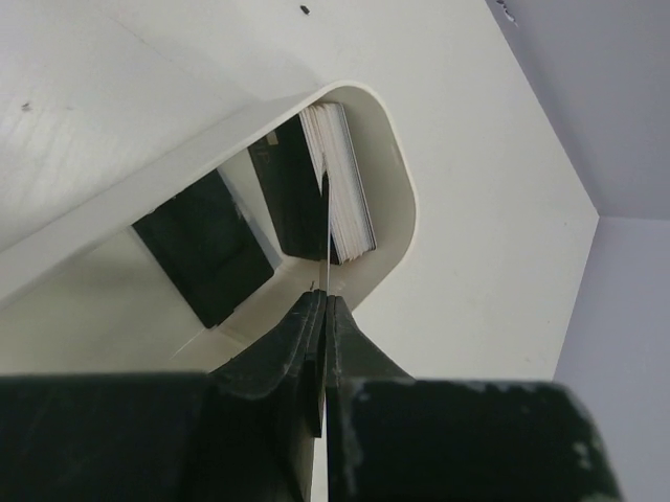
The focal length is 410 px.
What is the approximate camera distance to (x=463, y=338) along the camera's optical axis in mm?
442

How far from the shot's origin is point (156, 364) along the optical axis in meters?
0.219

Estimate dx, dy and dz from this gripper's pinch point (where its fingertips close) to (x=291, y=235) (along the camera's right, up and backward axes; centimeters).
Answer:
(-2.4, 2.8, -9.8)

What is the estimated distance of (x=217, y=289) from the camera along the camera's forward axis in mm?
235

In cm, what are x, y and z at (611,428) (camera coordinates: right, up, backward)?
(41.6, -26.4, -61.8)

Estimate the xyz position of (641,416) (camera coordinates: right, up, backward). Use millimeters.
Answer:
(447, -240, -600)

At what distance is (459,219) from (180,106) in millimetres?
282

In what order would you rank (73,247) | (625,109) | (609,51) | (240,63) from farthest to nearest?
(625,109) > (609,51) > (240,63) > (73,247)

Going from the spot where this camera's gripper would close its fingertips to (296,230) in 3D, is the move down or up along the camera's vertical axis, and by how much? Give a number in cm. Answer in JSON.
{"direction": "up", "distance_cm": 3.1}

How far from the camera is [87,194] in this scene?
0.620 ft

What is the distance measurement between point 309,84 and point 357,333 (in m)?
0.210

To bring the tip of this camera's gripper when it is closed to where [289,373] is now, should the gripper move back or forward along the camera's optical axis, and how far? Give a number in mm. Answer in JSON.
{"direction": "back", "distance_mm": 73}

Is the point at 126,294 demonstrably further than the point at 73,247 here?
Yes

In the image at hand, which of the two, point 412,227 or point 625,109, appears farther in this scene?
point 625,109

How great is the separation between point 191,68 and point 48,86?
66mm

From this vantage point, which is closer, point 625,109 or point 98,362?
point 98,362

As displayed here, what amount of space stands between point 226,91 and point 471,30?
26.7cm

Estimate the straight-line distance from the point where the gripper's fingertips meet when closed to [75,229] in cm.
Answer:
10.0

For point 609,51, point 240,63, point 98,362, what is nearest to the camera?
point 98,362

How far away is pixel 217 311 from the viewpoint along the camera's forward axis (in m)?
0.237

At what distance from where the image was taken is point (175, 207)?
21.3 centimetres

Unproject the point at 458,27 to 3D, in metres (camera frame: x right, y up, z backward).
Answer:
(0.106, 0.204, -0.364)

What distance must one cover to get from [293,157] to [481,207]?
0.281 metres

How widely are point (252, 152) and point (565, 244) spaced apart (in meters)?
0.552

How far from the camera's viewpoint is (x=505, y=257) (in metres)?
0.484

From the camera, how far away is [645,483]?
1.875 feet

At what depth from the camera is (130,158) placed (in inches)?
7.85
